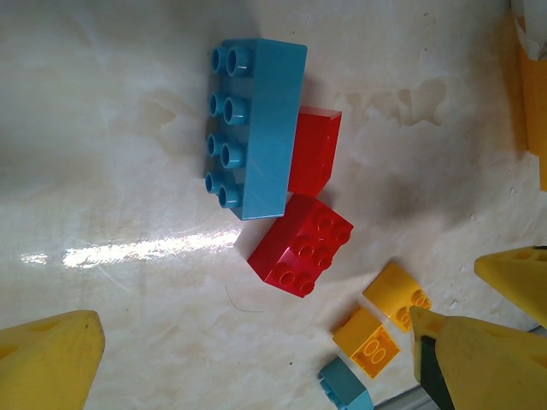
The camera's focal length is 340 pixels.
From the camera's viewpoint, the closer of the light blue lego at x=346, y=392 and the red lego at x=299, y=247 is the red lego.
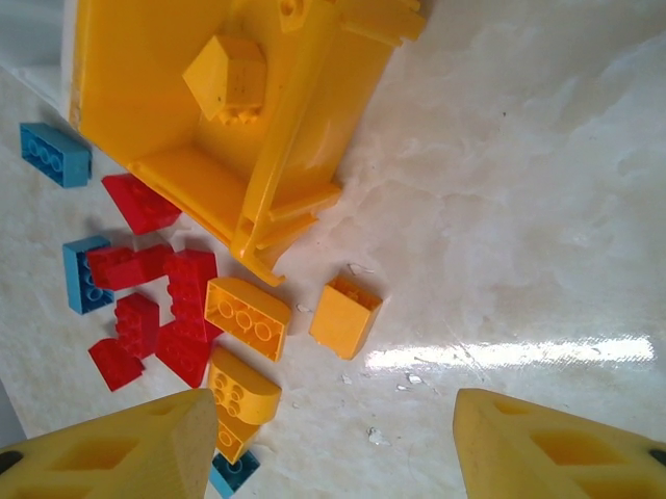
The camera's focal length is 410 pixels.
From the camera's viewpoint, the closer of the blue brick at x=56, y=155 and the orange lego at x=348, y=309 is the orange lego.
